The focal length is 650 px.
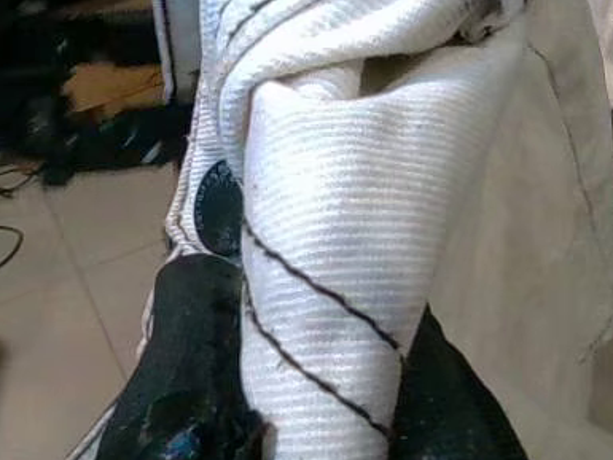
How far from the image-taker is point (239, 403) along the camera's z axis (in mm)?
58

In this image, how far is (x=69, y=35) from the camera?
0.228 meters

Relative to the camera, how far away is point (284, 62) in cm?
6.4

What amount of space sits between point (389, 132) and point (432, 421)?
2.7cm

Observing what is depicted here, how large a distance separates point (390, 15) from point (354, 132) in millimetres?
14

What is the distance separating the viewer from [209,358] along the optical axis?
6.1 centimetres

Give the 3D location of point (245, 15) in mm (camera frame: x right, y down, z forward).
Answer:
(-6, -22, 66)

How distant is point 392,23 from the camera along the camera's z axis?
6.5 cm

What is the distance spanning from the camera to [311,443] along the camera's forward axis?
0.057 metres

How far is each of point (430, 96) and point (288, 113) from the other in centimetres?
1.4

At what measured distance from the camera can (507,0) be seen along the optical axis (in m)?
0.071

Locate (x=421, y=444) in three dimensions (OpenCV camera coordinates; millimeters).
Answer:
(10, 19, 58)

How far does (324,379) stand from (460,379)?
0.015 metres

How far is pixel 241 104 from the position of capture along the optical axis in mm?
66

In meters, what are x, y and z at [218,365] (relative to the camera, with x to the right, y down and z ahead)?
(-0.008, 0.013, 0.060)

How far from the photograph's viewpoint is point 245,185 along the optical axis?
64 millimetres

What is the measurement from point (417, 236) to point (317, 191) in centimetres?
1.0
